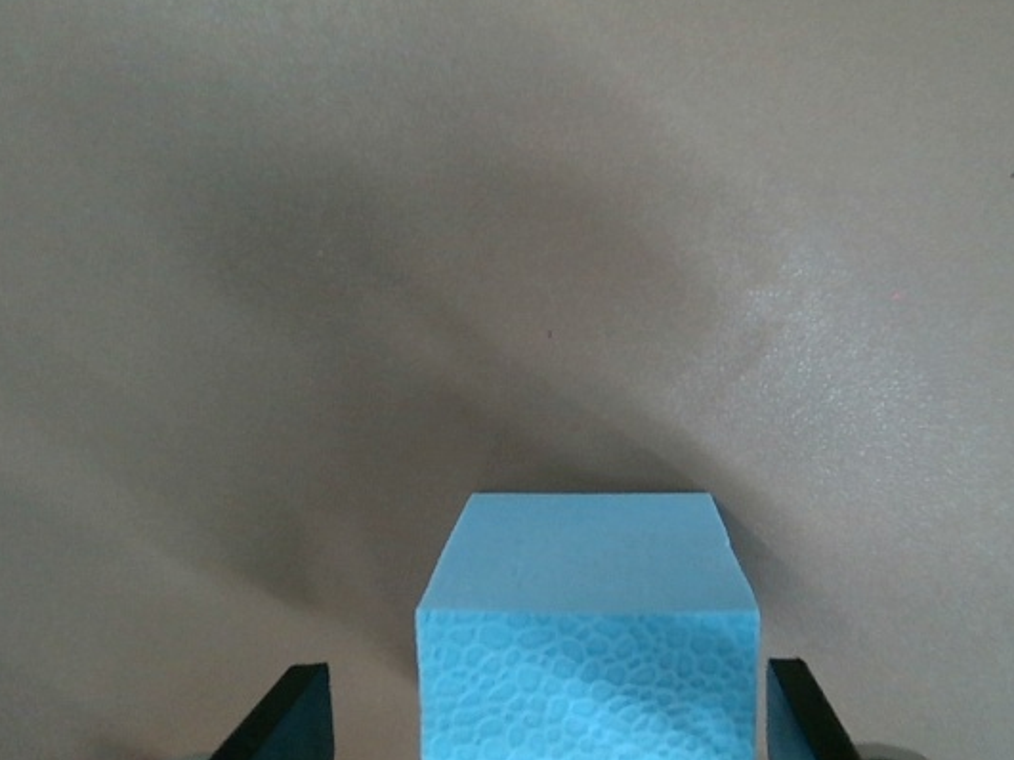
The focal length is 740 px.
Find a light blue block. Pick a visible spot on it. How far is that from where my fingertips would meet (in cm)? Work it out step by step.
Where the fingertips would meet: pixel (549, 675), depth ≈ 16.4 cm
Light blue block: pixel (587, 623), depth ≈ 12.2 cm
Forward = object depth - fingertip depth = 12.2 - 16.4 = -4.2 cm
Right of the fingertips ≈ 0.9 cm
Down from the fingertips ≈ -2.4 cm
Total distance = √(forward² + right² + down²) = √((-4.2)² + 0.9² + (-2.4)²) = 4.9 cm
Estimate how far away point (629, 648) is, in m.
0.123
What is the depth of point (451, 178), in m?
0.165
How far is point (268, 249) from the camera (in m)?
0.168
